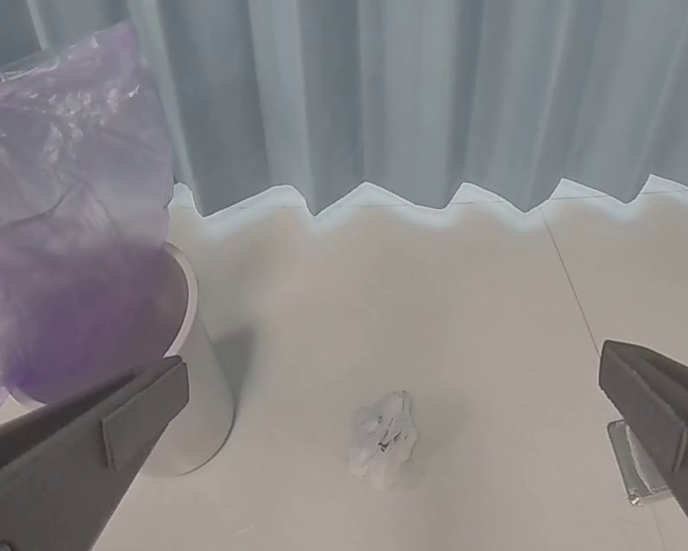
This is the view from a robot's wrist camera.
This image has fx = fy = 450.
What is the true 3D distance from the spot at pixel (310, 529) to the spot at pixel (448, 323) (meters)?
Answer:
0.342 m
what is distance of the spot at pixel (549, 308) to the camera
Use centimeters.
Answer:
68.0 cm
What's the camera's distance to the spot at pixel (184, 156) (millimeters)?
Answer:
734 mm
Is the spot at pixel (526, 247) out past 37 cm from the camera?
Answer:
yes
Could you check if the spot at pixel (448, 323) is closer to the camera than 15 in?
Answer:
no
